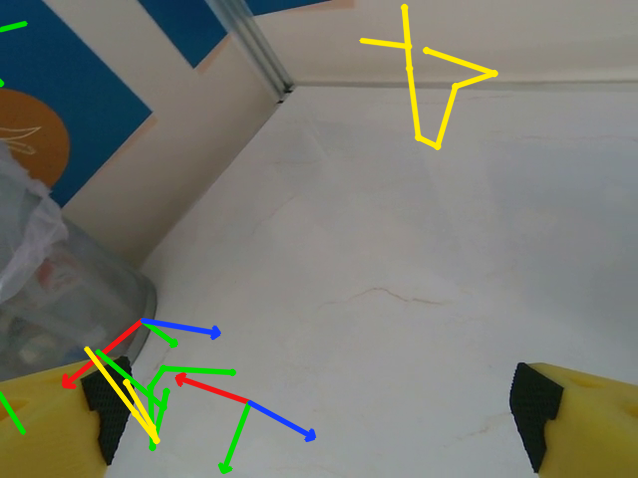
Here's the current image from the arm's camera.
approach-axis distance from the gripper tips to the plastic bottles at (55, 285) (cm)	29.2
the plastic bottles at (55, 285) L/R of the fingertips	left
